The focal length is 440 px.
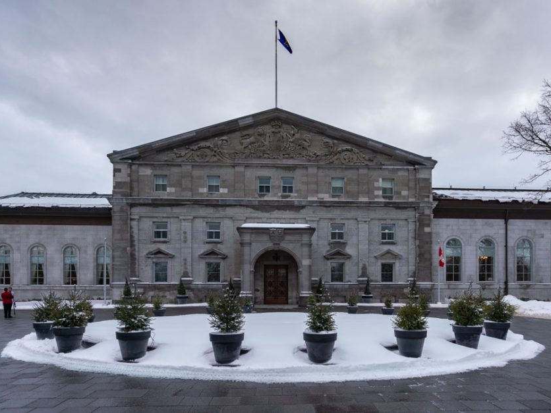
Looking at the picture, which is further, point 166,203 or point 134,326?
point 166,203

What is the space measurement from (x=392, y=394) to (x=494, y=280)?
95.3ft

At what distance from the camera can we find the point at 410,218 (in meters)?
33.3

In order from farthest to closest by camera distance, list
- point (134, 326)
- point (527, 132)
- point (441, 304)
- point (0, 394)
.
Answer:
1. point (441, 304)
2. point (527, 132)
3. point (134, 326)
4. point (0, 394)

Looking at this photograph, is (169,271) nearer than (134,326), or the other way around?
(134,326)

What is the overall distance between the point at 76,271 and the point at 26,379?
25910mm

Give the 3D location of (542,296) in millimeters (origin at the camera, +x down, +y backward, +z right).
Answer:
(7254, -33800, 21415)

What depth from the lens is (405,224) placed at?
33355mm

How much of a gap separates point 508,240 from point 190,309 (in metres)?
25.5

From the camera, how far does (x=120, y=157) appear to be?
108ft

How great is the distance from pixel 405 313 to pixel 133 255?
24665mm

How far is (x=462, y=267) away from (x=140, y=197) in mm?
25777

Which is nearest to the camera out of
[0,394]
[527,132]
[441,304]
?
[0,394]

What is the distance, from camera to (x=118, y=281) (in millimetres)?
32288

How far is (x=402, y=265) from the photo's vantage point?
33.2 metres

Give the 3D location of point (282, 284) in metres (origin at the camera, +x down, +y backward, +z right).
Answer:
(5.71, -32.06, 0.53)

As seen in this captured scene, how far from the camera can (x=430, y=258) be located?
1307 inches

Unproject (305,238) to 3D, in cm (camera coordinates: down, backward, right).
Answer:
(224, -3085, 215)

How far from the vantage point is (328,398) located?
9261 millimetres

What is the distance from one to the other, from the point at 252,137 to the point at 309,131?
4.42m

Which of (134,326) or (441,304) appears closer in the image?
(134,326)

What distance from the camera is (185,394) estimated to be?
31.9ft

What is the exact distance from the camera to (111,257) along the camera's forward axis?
3525 centimetres
